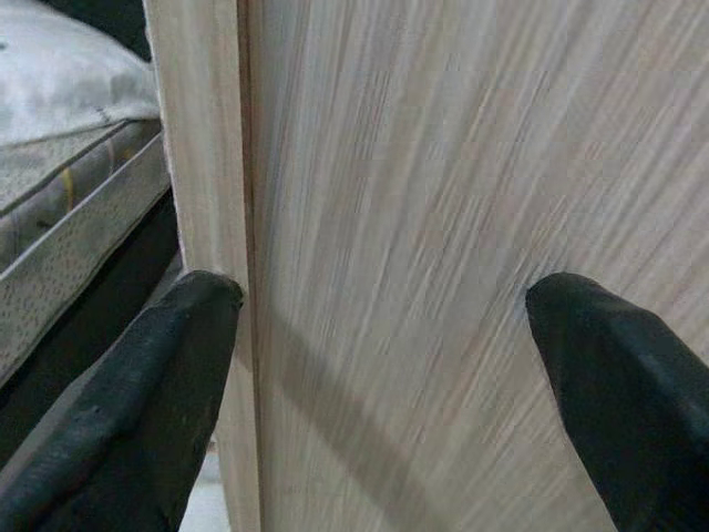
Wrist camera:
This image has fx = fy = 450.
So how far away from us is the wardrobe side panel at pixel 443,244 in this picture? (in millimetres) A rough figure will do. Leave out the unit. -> 98
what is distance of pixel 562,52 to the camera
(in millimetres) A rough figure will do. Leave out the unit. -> 73
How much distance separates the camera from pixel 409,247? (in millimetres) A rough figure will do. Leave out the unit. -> 100
